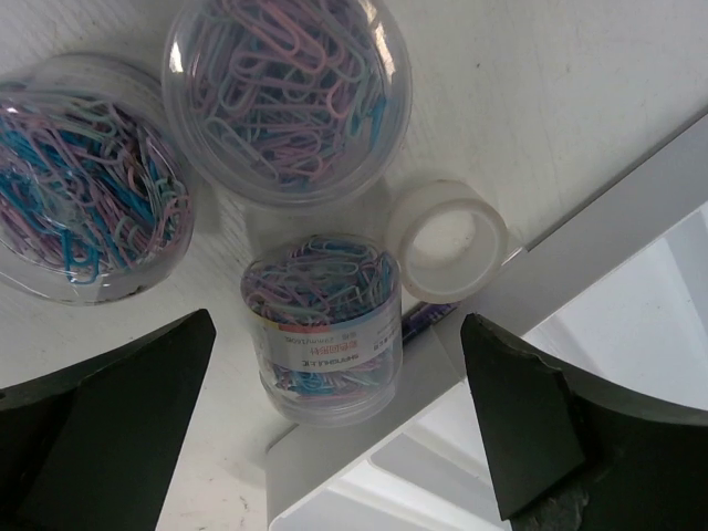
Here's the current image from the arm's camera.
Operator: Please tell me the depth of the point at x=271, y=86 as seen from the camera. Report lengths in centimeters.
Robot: The depth is 10.4 centimeters.
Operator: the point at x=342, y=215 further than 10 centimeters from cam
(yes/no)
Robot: Yes
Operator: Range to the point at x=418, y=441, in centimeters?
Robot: 27.4 centimeters.
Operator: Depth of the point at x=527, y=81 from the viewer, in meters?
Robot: Close to 0.164 meters.
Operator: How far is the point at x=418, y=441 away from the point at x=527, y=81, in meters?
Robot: roughly 0.213 meters
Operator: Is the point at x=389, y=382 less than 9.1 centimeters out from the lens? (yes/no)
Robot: No
